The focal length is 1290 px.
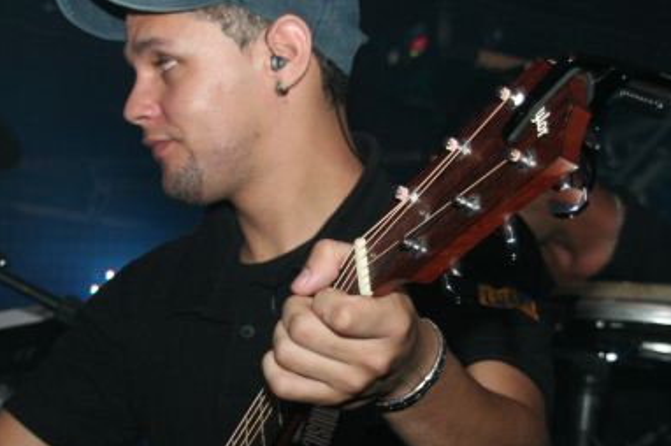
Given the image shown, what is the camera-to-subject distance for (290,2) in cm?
282

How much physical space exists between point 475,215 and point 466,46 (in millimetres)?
4668

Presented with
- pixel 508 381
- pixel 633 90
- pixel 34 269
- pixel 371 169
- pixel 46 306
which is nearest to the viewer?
pixel 633 90

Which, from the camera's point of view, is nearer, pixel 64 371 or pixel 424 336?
pixel 424 336

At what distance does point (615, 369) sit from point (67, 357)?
192cm

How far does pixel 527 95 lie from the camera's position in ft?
5.17

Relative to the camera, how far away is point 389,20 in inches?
275

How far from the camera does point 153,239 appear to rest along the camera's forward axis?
26.9 feet

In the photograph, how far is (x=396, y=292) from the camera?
1.67 m

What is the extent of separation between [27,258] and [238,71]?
5.61 metres

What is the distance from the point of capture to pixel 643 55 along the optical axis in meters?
7.09

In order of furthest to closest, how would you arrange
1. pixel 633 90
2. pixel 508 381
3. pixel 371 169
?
1. pixel 371 169
2. pixel 508 381
3. pixel 633 90

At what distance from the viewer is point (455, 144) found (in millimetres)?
1731

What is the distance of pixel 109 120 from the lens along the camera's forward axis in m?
7.92

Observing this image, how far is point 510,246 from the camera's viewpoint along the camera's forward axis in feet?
5.32

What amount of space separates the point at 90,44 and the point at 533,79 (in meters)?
5.93

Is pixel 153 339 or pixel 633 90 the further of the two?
pixel 153 339

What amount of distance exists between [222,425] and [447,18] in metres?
4.00

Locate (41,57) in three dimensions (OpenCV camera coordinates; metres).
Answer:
(-1.70, -0.96, 7.43)

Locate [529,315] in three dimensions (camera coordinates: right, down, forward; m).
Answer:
(0.35, 0.17, 2.36)

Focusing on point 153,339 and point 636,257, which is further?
point 636,257

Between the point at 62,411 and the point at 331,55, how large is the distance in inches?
39.6

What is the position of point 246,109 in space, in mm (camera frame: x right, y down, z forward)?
(-188, -239, 2724)
